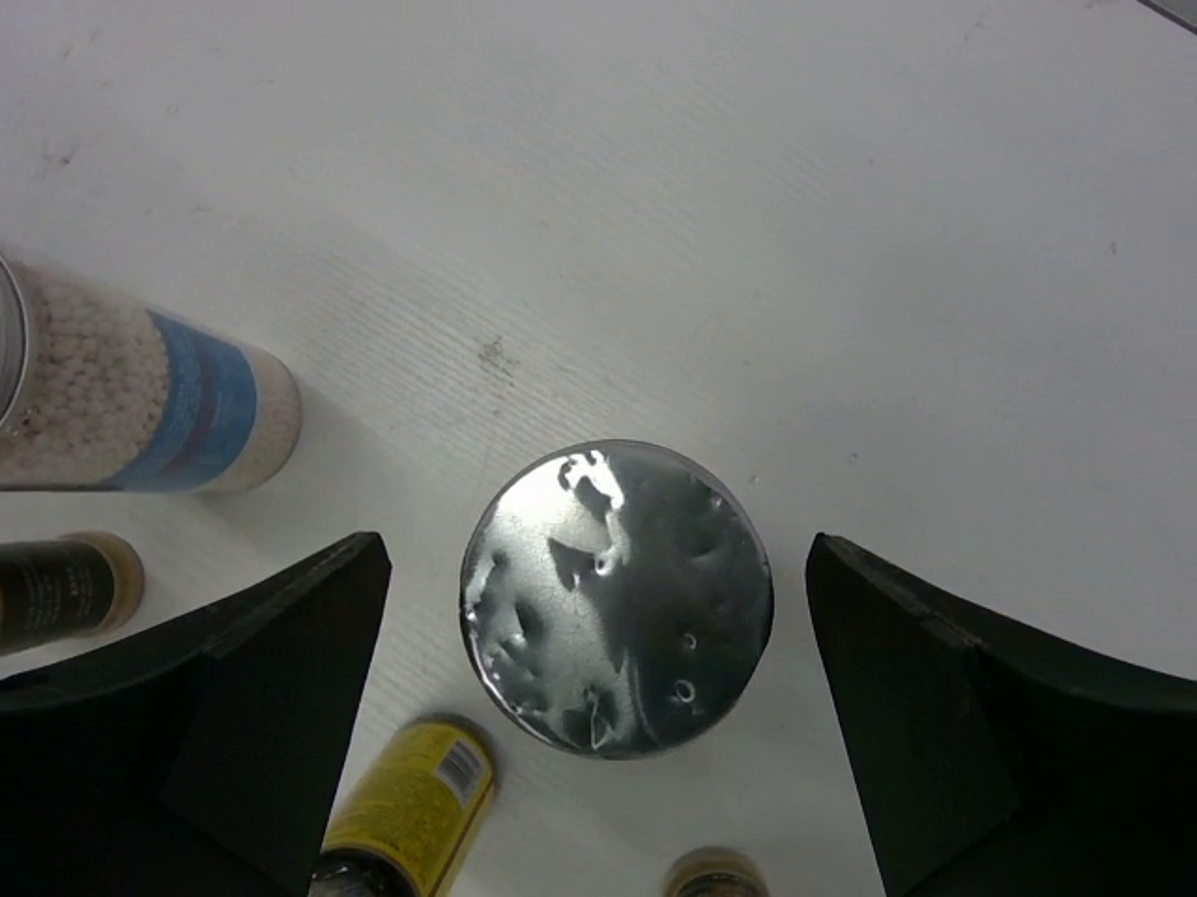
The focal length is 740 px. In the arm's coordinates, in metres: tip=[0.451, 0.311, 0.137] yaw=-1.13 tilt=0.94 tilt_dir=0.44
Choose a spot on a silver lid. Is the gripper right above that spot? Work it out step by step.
Silver lid: pixel (616, 625)
Going straight down, the gripper lands at: (592, 548)
Offset right in the image ≈ 0.004 m
Offset up in the image ≈ -0.012 m
Image right, in the arm's axes = (cos(yaw), sin(yaw)) = (cos(-1.13), sin(-1.13)) = (0.427, -0.904)
Image up, in the arm's axes = (-sin(yaw), cos(yaw)) = (0.904, 0.427)
Move = offset right · image right + offset up · image up = 0.004 · (0.427, -0.904) + (-0.012) · (0.904, 0.427) = (-0.009, -0.009) m
Goal = tip + move = (0.451, 0.311) + (-0.009, -0.009) = (0.442, 0.302) m
Distance to move = √((-0.009)² + (-0.009)²) = 0.013 m
Lined up (within 0.02 m)? 0.013 < 0.02, so yes
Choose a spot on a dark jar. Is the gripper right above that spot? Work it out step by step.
Dark jar: pixel (57, 589)
Going straight down, the gripper lands at: (592, 548)
Offset right in the image ≈ -0.177 m
Offset up in the image ≈ -0.017 m
Image right, in the arm's axes = (cos(yaw), sin(yaw)) = (cos(-1.13), sin(-1.13)) = (0.427, -0.904)
Image up, in the arm's axes = (-sin(yaw), cos(yaw)) = (0.904, 0.427)
Move = offset right · image right + offset up · image up = -0.177 · (0.427, -0.904) + (-0.017) · (0.904, 0.427) = (-0.091, 0.153) m
Goal = tip + move = (0.451, 0.311) + (-0.091, 0.153) = (0.360, 0.464) m
Distance to move = √((-0.091)² + 0.153²) = 0.178 m
Lined up (within 0.02 m)? 0.178 ≥ 0.02, so no
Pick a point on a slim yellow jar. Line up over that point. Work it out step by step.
Slim yellow jar: pixel (403, 808)
Going straight down, the gripper lands at: (592, 548)
Offset right in the image ≈ -0.054 m
Offset up in the image ≈ -0.074 m
Image right, in the arm's axes = (cos(yaw), sin(yaw)) = (cos(-1.13), sin(-1.13)) = (0.427, -0.904)
Image up, in the arm's axes = (-sin(yaw), cos(yaw)) = (0.904, 0.427)
Move = offset right · image right + offset up · image up = -0.054 · (0.427, -0.904) + (-0.074) · (0.904, 0.427) = (-0.090, 0.017) m
Goal = tip + move = (0.451, 0.311) + (-0.090, 0.017) = (0.361, 0.328) m
Distance to move = √((-0.090)² + 0.017²) = 0.092 m
Already lined up (within 0.02 m)? 0.092 ≥ 0.02, so no
